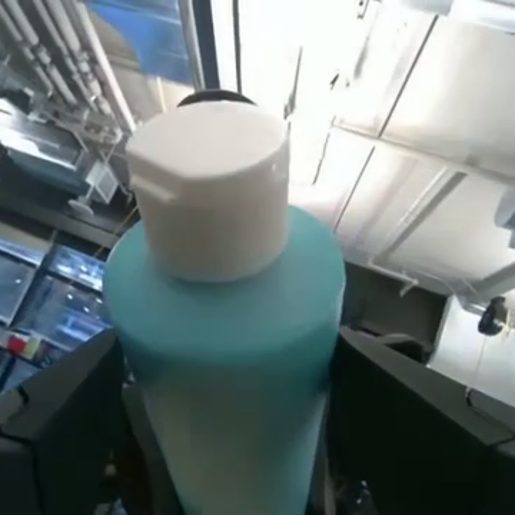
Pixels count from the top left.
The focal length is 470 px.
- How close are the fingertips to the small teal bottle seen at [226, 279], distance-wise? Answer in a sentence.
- The distance from the fingertips to the small teal bottle seen at [226, 279] is 32 mm.
